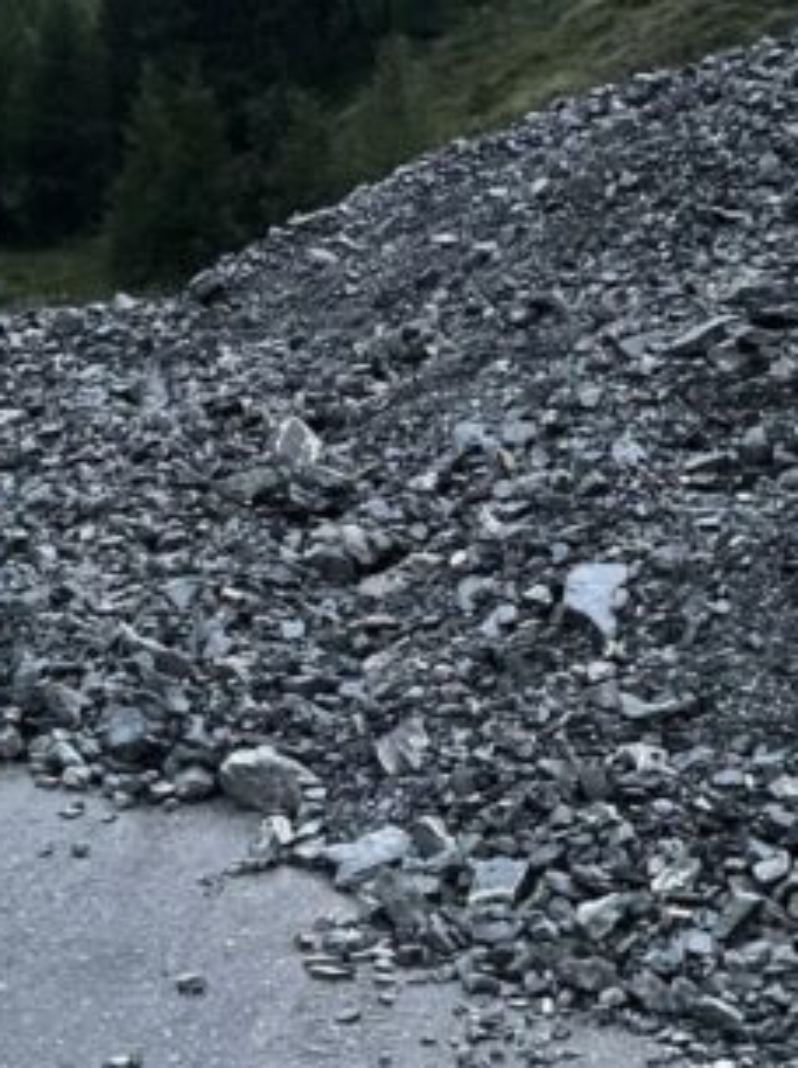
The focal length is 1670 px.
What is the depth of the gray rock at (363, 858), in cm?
654.7
